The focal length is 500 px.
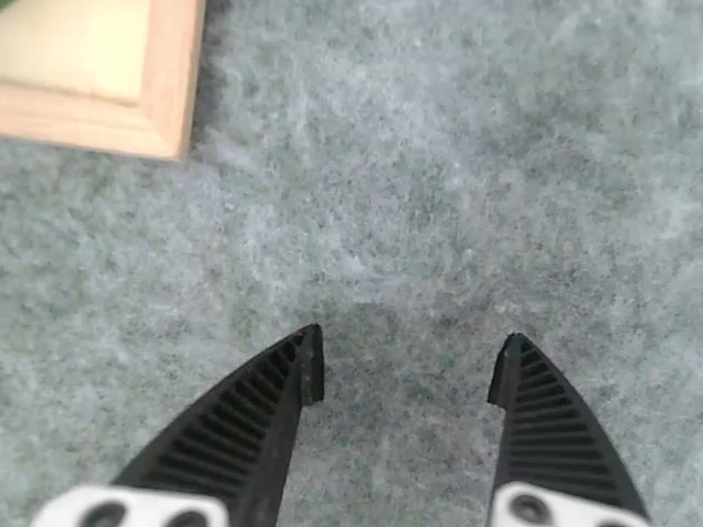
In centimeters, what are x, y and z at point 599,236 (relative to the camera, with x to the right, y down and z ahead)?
(6.8, -0.6, 13.5)

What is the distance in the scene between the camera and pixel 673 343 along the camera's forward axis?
14.1cm

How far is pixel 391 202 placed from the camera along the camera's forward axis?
0.125m

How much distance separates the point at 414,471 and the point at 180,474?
0.230 feet

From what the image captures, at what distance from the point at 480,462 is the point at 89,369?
0.100m

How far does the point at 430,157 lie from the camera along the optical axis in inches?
4.94

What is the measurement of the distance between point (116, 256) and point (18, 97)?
0.038 meters

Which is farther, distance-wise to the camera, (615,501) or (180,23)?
(180,23)

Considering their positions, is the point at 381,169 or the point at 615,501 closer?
the point at 615,501

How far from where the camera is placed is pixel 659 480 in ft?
0.471

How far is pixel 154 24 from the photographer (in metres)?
0.105

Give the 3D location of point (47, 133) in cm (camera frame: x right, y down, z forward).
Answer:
(-6.0, -2.5, 10.2)

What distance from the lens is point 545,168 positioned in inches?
5.13

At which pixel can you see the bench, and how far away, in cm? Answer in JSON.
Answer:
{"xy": [461, 166], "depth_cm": 12.7}

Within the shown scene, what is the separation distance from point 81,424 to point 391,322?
77mm

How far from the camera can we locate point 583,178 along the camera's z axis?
0.434ft

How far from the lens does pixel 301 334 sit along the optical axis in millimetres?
116

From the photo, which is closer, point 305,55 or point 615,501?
point 615,501
